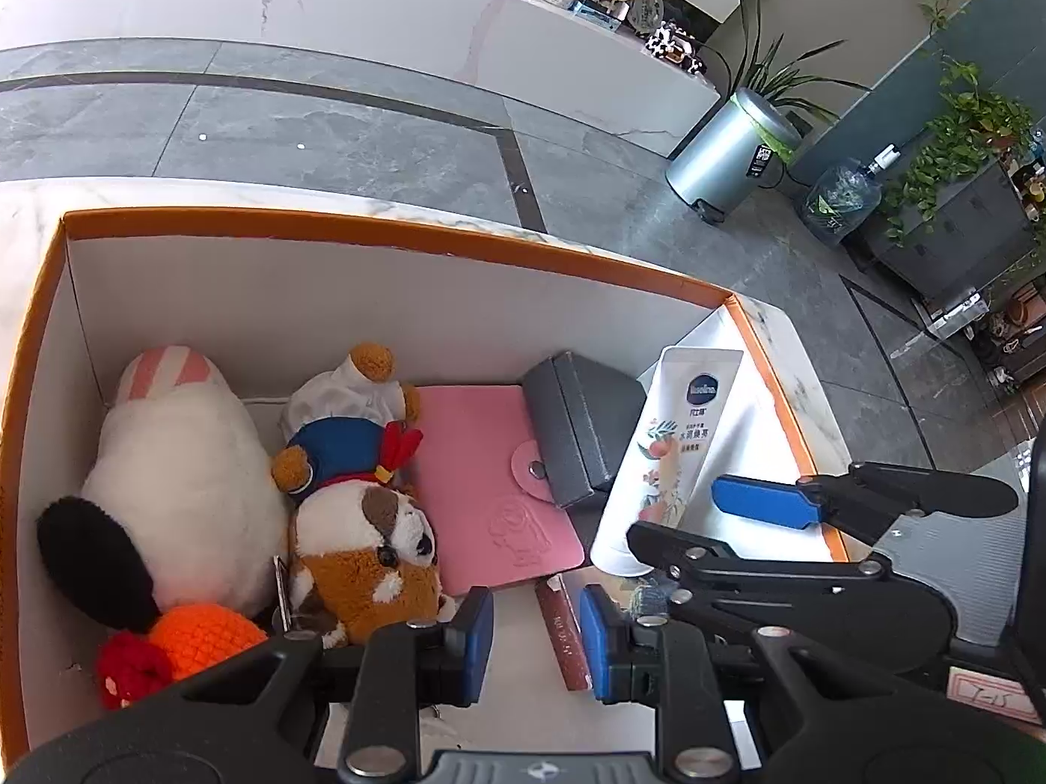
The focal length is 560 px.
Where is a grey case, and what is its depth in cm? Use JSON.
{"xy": [582, 426], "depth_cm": 26.3}
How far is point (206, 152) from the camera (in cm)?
76.6
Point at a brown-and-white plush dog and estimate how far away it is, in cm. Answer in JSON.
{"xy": [361, 542], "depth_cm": 17.5}
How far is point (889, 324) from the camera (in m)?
2.203
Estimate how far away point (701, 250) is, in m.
1.439
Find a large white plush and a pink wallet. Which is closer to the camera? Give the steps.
Large white plush: at (174, 482), depth ≈ 13.5 cm
Pink wallet: at (492, 479), depth ≈ 26.0 cm
Compare the depths: 13.5 < 26.0
Closer to the camera: large white plush
